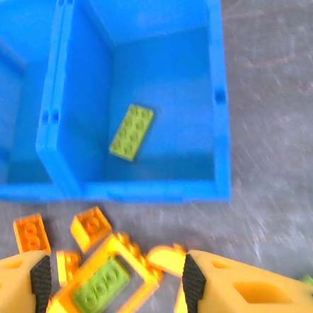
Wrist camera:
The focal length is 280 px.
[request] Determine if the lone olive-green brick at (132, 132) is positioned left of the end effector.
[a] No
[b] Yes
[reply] a
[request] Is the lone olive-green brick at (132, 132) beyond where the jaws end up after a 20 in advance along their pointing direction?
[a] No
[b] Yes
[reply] a
